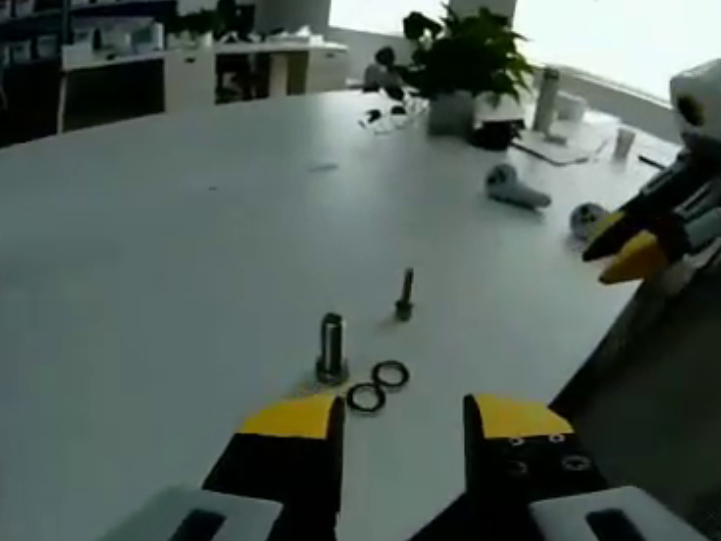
Now find how far the white table at [175, 265] is from the potted plant at [459, 59]. Answer: 87.7 cm
how far is the spot at pixel [388, 365] from the thick upright stud at [330, 347] in real life Answer: 7.0 cm
The potted plant at [459, 59] vs the white table at [175, 265], which is nearer the lens? Answer: The white table
i need the depth for the thick upright stud at [330, 347] Answer: 34.8 cm
